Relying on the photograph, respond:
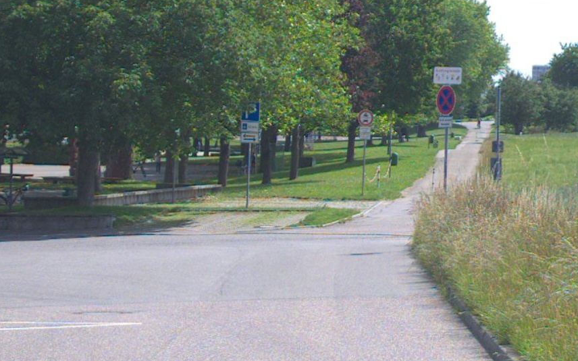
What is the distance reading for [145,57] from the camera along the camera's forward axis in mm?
66675

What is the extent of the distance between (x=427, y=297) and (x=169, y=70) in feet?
120

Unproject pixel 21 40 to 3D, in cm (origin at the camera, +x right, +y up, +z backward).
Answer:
(-757, 396, -6598)

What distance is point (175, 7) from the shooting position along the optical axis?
215 feet

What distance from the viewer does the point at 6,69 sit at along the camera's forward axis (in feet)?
218

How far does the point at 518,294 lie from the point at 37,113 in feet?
151

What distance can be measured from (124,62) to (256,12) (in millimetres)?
4979

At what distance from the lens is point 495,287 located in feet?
82.3

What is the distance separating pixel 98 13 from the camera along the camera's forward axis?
67094 mm

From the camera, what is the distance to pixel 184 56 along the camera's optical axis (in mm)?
66625

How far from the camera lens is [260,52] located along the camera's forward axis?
2625 inches

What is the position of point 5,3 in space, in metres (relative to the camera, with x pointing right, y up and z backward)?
(-8.15, 5.05, -67.07)

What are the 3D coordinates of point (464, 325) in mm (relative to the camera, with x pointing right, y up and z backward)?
(1842, -1520, -24284)

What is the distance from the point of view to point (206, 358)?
1958 centimetres

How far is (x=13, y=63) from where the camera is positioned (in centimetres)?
6647
